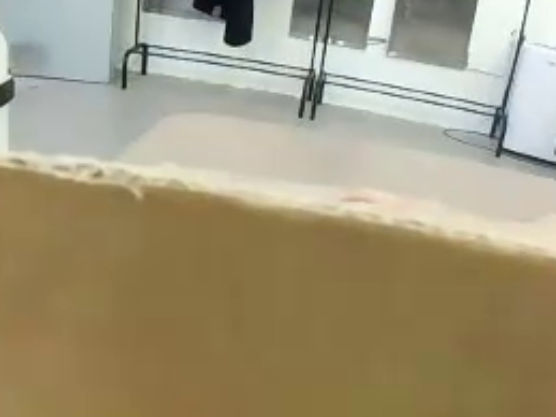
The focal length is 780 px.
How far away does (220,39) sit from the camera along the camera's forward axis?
4.137m

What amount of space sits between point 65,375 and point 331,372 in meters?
0.058

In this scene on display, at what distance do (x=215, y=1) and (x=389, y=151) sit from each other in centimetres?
322.9

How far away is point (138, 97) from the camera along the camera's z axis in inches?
154.74

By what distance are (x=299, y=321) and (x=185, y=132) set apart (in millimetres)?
723

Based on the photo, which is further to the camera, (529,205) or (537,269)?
(529,205)

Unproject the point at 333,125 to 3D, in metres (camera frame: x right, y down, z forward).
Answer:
(0.285, -0.428, 3.919)

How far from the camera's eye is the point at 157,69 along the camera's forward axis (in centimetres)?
426.1

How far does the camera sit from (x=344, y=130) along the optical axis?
12.764 ft

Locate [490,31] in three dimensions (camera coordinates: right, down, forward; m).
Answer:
(1.126, -0.964, 3.925)

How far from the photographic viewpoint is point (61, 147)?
10.319 feet

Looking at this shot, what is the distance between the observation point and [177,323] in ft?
0.432

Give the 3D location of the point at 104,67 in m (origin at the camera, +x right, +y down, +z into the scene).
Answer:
(-0.925, -0.765, 3.995)

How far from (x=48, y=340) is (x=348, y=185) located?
60.8cm

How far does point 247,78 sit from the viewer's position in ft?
13.814

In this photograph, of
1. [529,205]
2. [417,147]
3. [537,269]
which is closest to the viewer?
[537,269]

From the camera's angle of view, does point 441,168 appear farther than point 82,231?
Yes

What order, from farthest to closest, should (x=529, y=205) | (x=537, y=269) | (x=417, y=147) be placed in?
(x=417, y=147) → (x=529, y=205) → (x=537, y=269)

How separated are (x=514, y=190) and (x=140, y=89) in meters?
3.488

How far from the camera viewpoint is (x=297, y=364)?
0.424 feet

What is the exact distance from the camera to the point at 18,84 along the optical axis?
3.935 metres

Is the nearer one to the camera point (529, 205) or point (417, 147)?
point (529, 205)

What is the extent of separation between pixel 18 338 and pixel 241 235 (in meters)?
0.062
